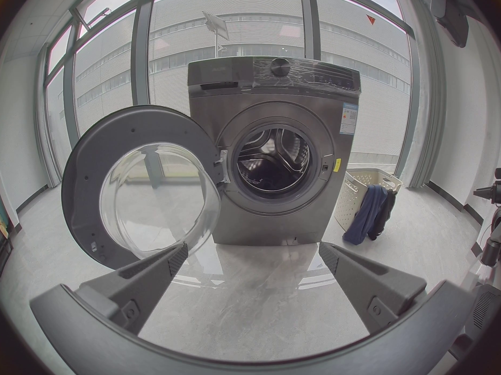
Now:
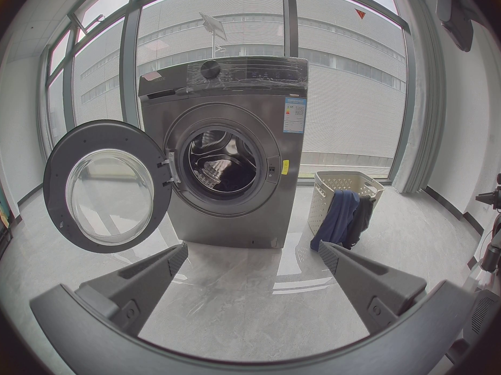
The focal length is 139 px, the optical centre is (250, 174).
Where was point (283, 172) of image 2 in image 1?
[335, 170]
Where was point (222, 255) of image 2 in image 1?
[263, 255]
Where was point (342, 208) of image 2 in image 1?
[374, 201]
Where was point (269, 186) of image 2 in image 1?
[320, 183]
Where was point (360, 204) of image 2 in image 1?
[387, 197]
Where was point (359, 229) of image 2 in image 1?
[384, 220]
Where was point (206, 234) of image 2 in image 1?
[248, 235]
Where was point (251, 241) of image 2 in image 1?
[293, 238]
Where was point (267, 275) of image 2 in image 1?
[311, 269]
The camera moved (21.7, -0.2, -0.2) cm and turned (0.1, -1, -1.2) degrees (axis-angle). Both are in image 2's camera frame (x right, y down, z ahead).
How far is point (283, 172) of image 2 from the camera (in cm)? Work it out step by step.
In image 1: (335, 170)
Lens distortion: too large to triangulate
Depth ~ 48.1 cm
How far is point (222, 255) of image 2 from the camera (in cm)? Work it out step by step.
In image 1: (263, 255)
Lens distortion: too large to triangulate
Depth ~ 65.0 cm
